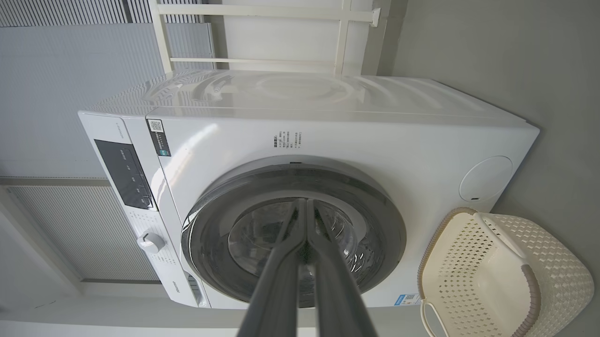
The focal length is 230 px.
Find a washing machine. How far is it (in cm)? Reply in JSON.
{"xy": [223, 143], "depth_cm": 37.1}
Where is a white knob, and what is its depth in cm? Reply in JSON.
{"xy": [151, 242], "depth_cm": 48.6}
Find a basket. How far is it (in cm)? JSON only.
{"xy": [507, 284], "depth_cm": 46.7}
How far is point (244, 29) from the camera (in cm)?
91.1
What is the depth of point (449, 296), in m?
0.515
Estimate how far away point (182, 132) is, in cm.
35.9
